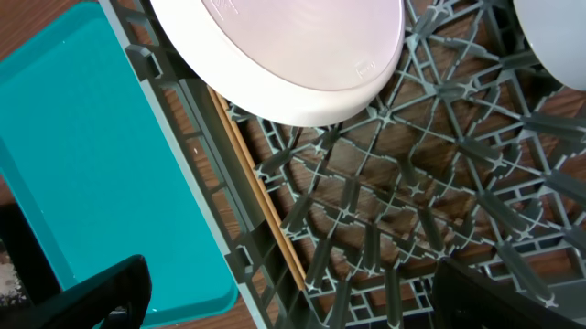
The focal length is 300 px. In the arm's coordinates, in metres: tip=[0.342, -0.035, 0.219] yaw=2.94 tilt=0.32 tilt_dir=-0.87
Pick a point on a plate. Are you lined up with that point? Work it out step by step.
Plate: at (285, 55)
Going straight down, the gripper lands at: (345, 149)
Error right in the image ≈ -0.026 m
Error up in the image ≈ 0.076 m
Image right, in the arm's axes = (cos(yaw), sin(yaw)) = (cos(2.94), sin(2.94)) = (-0.980, 0.200)
Image up, in the arm's axes = (-sin(yaw), cos(yaw)) = (-0.200, -0.980)
Move = error right × image right + error up × image up = -0.026 × (-0.980, 0.200) + 0.076 × (-0.200, -0.980) = (0.010, -0.080) m
Target = tip + move = (0.342, -0.035) + (0.010, -0.080) = (0.352, -0.115) m
Length of the move = √(0.010² + (-0.080)²) = 0.081 m
Lined up (within 0.02 m)? 0.081 ≥ 0.02, so no
